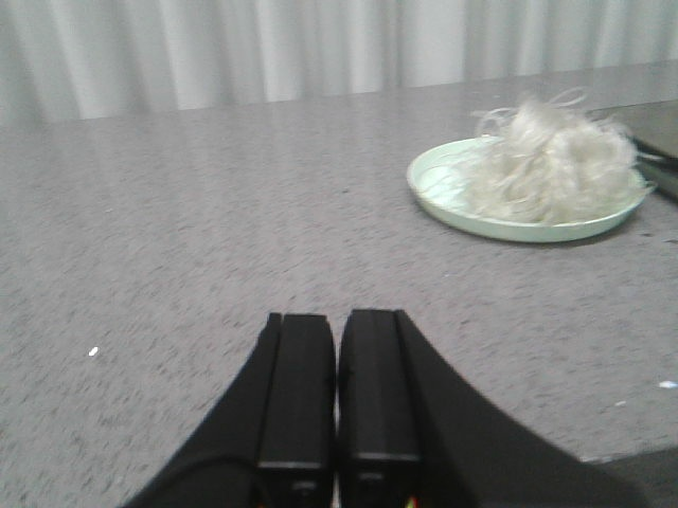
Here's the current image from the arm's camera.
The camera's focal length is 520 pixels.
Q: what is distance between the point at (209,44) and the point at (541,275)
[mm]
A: 579
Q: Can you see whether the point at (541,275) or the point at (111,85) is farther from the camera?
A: point at (111,85)
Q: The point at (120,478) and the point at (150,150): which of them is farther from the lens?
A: point at (150,150)
